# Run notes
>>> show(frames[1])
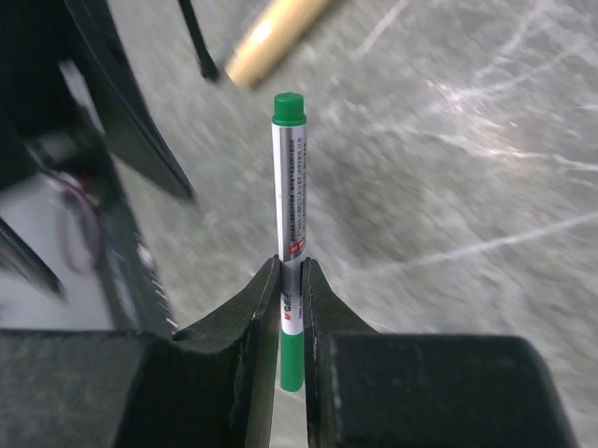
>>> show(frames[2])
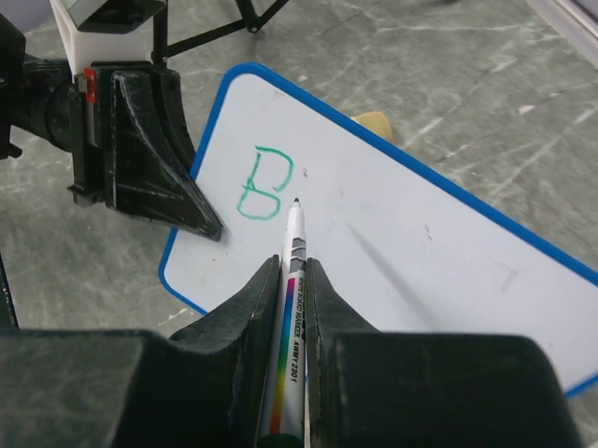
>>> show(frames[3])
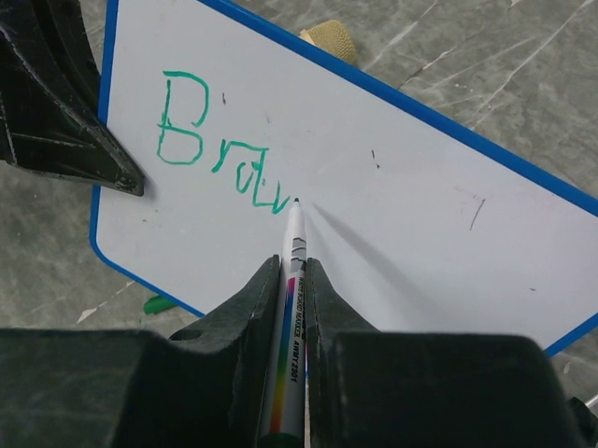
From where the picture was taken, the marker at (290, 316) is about 4 inches away.
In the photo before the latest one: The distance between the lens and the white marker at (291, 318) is 4 inches.
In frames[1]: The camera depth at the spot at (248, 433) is 3 inches.
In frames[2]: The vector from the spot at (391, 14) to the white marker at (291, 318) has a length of 18 inches.
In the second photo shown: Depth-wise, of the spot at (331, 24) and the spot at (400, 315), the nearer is the spot at (400, 315).
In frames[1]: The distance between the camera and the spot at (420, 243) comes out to 11 inches.
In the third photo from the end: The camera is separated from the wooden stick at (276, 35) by 13 inches.
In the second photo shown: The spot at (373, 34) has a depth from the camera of 18 inches.
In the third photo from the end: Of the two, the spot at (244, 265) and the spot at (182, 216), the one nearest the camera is the spot at (244, 265).
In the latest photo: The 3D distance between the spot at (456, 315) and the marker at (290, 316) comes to 5 inches.
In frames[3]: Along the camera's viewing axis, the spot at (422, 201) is 7 inches out.
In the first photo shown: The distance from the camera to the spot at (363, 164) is 12 inches.
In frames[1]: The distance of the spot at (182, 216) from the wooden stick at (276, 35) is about 9 inches.
